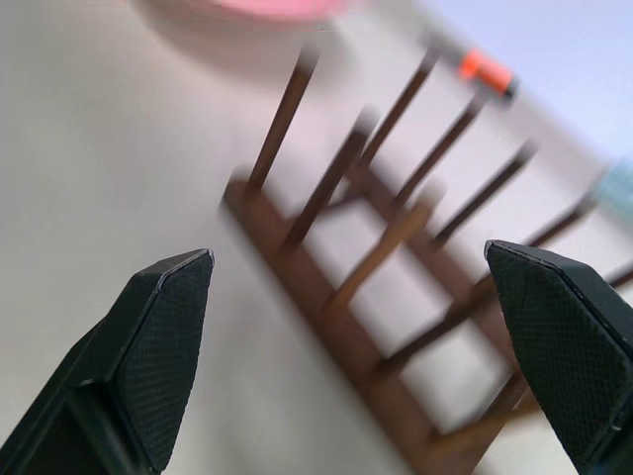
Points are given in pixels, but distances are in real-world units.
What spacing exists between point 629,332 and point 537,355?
0.022 meters

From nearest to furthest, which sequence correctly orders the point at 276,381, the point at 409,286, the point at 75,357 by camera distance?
the point at 75,357
the point at 276,381
the point at 409,286

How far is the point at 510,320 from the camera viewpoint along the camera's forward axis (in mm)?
91

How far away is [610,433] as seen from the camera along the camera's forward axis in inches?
2.44

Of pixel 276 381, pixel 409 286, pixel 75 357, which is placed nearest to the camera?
pixel 75 357

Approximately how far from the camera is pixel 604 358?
61mm

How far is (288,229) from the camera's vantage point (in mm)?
213

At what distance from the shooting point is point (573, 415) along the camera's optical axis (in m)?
0.068

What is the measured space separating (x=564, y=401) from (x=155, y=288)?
0.078 meters

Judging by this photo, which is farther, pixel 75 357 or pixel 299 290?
pixel 299 290

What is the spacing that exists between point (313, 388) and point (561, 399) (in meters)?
0.128

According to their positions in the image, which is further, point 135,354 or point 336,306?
point 336,306

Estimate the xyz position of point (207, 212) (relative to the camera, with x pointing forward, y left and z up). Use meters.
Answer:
(0.224, 0.060, 0.014)

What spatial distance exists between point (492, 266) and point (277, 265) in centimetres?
11.8

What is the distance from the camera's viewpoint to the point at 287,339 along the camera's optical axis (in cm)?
19.5

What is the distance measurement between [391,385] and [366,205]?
12.7 centimetres

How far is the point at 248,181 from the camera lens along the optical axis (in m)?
0.218

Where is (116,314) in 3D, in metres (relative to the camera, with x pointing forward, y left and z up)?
(0.067, 0.034, -0.013)

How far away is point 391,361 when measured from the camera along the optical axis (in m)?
0.187

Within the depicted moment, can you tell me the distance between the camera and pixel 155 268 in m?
0.081

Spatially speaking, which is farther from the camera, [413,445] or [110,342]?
[413,445]

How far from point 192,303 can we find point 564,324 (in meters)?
0.075

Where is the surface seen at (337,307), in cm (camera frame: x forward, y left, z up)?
(20.0, -1.3, -3.6)
